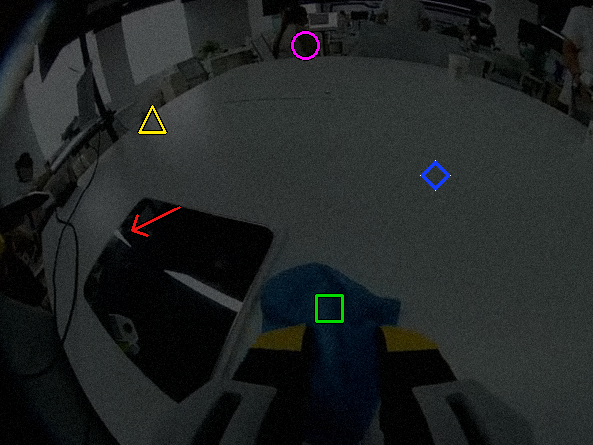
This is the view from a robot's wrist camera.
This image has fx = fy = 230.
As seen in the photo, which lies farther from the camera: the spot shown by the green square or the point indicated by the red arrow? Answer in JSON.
{"answer": "point indicated by the red arrow"}
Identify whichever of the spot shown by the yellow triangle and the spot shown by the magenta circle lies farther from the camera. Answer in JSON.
{"answer": "spot shown by the magenta circle"}
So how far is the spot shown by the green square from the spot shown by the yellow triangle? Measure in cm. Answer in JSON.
{"answer_cm": 83.7}
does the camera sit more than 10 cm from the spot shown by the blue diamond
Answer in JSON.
{"answer": true}
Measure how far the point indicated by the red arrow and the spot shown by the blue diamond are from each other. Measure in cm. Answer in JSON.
{"answer_cm": 34.6}
